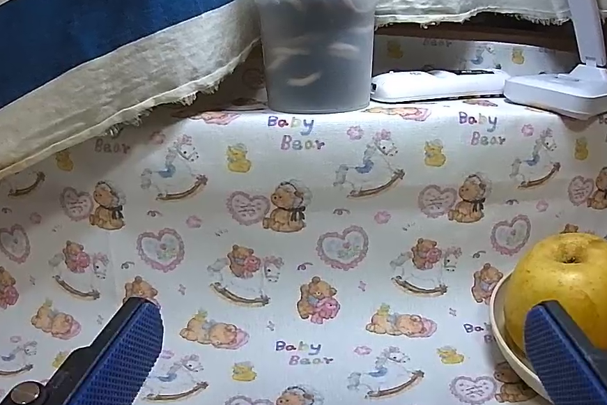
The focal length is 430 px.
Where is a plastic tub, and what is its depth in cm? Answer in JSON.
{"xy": [317, 2], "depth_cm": 26.1}
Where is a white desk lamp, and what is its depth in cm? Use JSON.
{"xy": [588, 90], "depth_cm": 29.9}
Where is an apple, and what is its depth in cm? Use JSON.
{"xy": [585, 272], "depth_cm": 20.4}
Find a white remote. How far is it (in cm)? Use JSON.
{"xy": [398, 83], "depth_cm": 32.5}
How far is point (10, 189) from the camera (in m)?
0.258
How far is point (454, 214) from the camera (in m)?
0.304
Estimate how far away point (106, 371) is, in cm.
7.7
